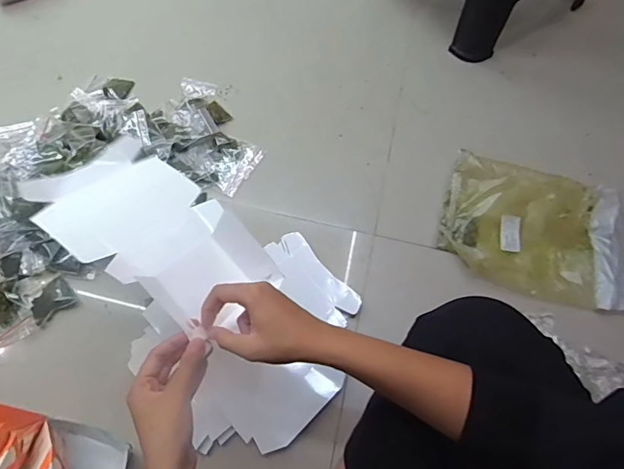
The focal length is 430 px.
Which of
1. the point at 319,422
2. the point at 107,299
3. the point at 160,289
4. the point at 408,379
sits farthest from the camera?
the point at 107,299

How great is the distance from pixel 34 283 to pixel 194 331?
39.3cm

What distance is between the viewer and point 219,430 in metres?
0.58

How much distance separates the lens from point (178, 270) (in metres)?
0.49

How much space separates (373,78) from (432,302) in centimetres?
45.6

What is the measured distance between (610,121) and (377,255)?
49.5 cm

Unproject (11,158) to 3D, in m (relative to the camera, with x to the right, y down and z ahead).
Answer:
(-0.524, -0.132, 0.716)

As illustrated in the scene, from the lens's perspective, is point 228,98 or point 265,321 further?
point 228,98

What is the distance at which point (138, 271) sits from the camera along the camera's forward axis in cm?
47.2

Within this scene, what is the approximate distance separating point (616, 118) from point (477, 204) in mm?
317

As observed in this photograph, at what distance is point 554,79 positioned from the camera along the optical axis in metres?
0.86

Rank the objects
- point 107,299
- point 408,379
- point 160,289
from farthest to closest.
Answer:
point 107,299, point 160,289, point 408,379

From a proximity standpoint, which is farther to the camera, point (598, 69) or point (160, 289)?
point (598, 69)

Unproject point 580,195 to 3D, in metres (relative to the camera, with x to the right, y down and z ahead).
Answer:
(0.434, -0.064, 0.731)

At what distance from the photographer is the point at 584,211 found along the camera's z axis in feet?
2.38

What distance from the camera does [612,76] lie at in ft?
2.62

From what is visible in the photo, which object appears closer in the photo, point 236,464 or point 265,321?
point 265,321

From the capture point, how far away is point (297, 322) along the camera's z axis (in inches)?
15.87

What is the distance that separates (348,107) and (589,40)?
0.60 m

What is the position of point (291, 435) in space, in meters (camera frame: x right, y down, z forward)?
(-0.028, 0.270, 0.584)

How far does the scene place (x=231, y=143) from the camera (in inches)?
31.19

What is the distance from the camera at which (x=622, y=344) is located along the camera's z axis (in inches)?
25.94

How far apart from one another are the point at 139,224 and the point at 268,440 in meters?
0.33
